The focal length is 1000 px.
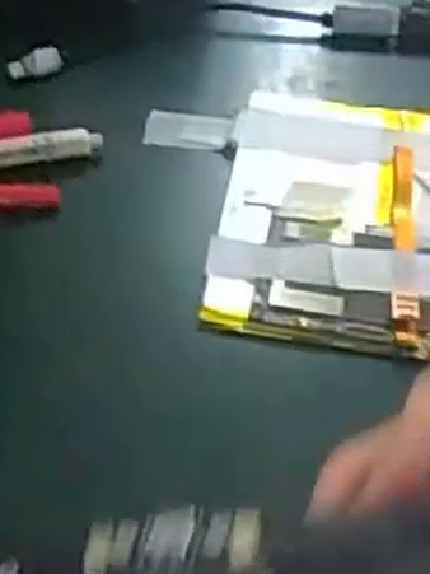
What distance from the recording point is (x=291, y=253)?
377 millimetres

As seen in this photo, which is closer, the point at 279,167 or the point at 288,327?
the point at 288,327

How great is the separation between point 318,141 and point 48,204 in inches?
4.50

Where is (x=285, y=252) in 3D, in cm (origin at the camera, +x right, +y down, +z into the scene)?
(2.6, -1.3, 37.8)

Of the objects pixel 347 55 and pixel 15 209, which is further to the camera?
pixel 347 55

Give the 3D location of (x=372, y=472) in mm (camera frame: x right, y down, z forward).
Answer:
(36, 43, 232)

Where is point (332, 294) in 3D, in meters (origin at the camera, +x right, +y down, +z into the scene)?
(0.042, 0.003, 0.363)

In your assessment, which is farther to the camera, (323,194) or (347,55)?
(347,55)

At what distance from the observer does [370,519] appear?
0.695ft

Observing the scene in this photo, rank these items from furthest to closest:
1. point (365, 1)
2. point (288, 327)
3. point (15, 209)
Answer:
point (365, 1) > point (15, 209) > point (288, 327)

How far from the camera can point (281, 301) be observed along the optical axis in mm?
362

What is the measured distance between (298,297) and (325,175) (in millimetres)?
67

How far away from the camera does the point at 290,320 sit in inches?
14.13

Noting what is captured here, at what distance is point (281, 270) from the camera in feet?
1.222

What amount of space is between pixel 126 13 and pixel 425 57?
0.137m

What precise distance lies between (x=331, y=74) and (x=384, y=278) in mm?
126

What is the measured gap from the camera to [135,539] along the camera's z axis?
20.8cm

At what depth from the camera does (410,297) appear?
0.362m

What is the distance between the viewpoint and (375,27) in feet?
1.505

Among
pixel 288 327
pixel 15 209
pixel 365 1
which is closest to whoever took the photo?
pixel 288 327

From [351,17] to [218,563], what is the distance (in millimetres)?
318

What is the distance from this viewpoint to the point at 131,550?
207mm

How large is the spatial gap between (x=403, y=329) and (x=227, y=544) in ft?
0.545
